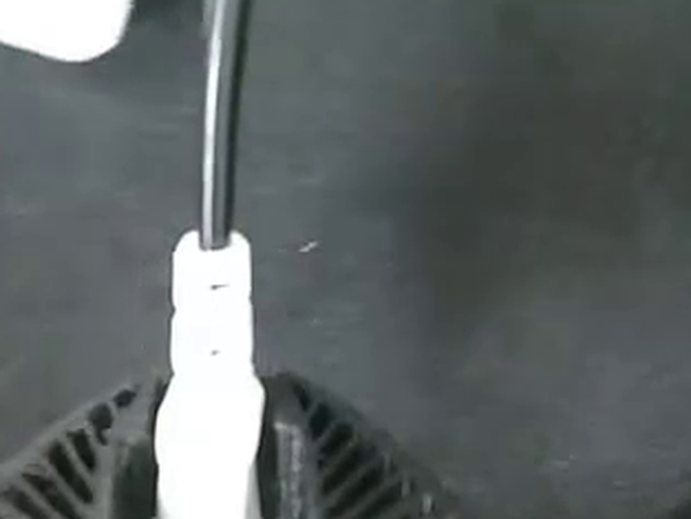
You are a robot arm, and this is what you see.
the spot at pixel <502, 358> range from camera (inches) ... 6.5
distance camera to the spot at pixel <321, 451> (inches) ... 4.5
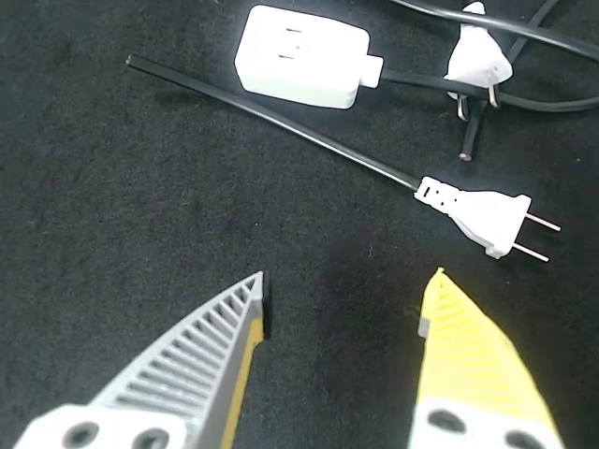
the loose plug at <481, 219> range from camera (inches) ... 6.2
distance camera to the spot at pixel <220, 362> (inches) ... 3.6
